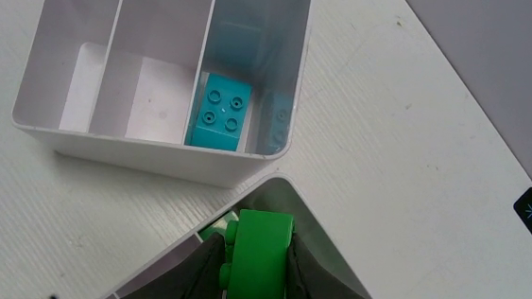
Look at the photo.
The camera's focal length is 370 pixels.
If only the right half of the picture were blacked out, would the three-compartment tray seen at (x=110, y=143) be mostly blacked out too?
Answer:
no
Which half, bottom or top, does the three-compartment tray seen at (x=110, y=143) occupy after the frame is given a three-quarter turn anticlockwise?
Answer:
top
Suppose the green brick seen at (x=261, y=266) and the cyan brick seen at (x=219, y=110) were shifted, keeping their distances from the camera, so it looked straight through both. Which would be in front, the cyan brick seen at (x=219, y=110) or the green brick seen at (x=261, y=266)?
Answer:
the green brick
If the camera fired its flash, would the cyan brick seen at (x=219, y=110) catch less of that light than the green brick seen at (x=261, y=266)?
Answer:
yes
